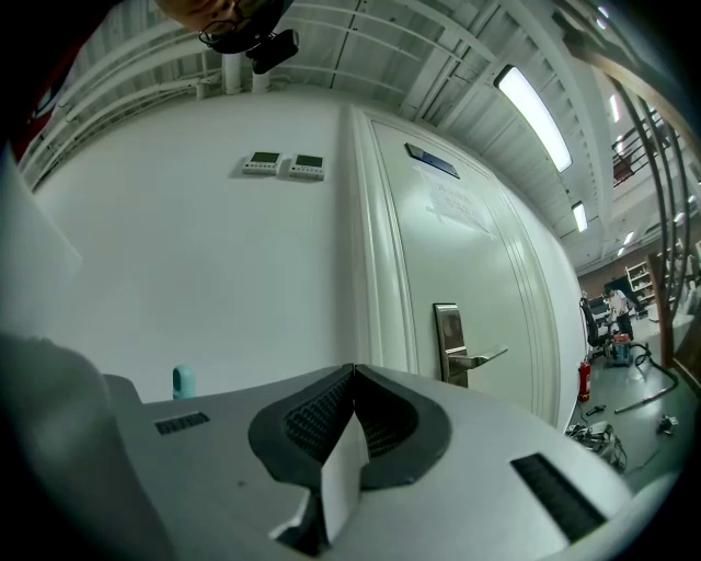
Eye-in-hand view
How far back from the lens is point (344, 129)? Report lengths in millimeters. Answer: approximately 499 millimeters
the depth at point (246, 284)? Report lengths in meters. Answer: approximately 0.243 meters
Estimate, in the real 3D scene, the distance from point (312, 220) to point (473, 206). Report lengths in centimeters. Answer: approximately 69.6 centimeters
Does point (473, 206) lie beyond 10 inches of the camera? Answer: yes
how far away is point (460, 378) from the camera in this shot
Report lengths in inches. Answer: approximately 11.5 inches
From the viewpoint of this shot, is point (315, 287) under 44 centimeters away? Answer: yes
